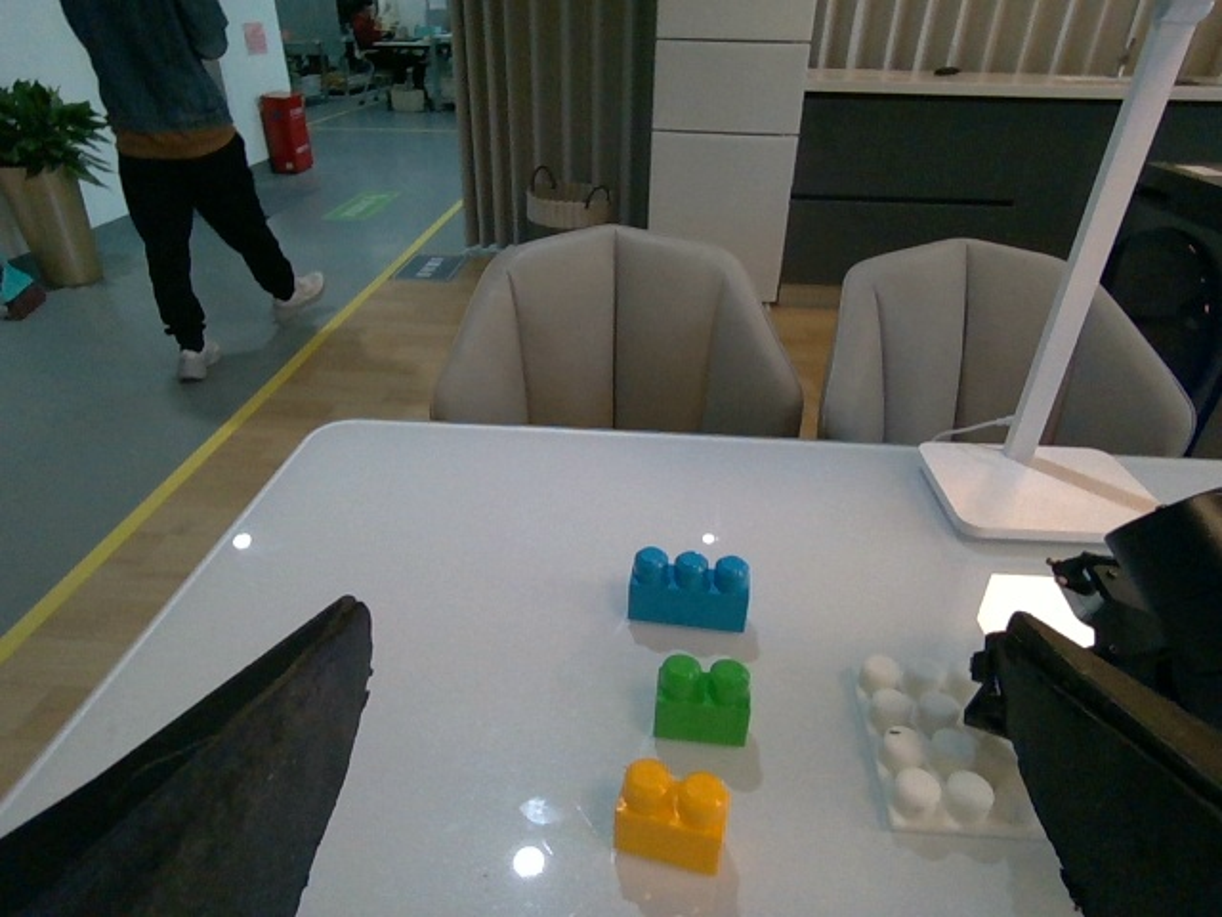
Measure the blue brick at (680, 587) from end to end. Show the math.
True size: about 9.2 cm
Endpoints: (630, 582), (748, 596)
Apparent size = sqrt((748 - 630)^2 + (596 - 582)^2) = 119 px
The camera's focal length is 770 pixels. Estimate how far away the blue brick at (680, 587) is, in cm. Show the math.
Depth = focal length * true size / apparent size = 770 * 9.2 / 119 = 59.5 cm
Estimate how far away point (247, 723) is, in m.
0.073
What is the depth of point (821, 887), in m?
0.436
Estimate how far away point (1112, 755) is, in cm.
7.8
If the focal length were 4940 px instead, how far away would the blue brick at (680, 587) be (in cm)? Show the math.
Depth = focal length * true size / apparent size = 4940 * 9.2 / 119 = 381.9 cm
